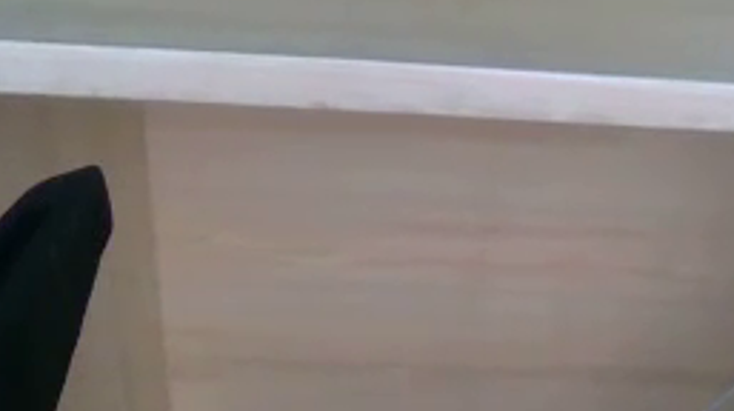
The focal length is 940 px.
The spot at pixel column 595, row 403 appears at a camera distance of 109.1cm.
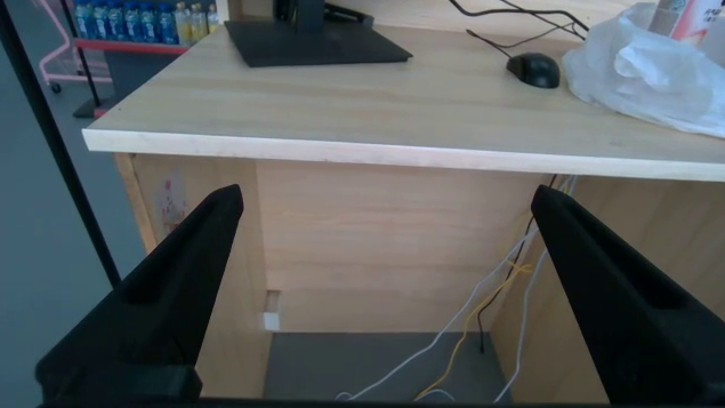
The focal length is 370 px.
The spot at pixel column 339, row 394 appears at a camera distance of 107.4cm.
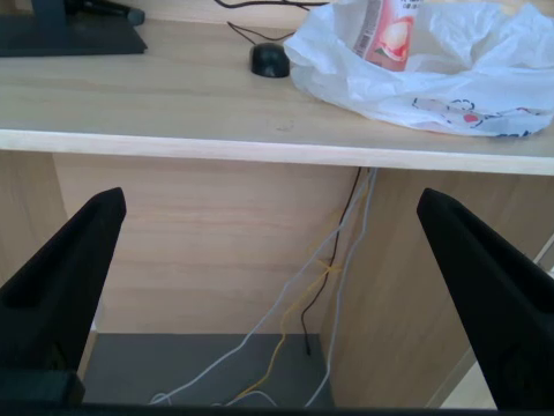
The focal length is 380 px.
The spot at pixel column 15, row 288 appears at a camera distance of 7.7cm.
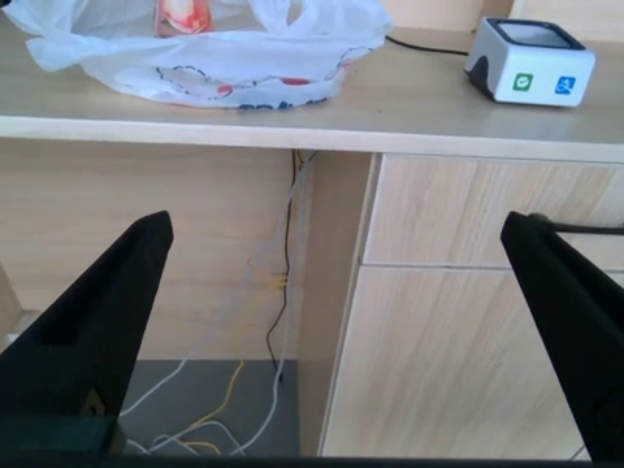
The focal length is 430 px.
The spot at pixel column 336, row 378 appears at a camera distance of 57.5cm.
